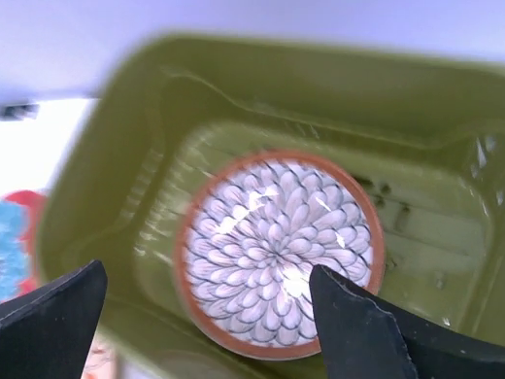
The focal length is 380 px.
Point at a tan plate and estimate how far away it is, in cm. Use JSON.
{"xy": [282, 212], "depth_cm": 38.5}
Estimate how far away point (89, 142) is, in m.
0.380
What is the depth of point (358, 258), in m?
0.342
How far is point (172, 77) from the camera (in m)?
0.402
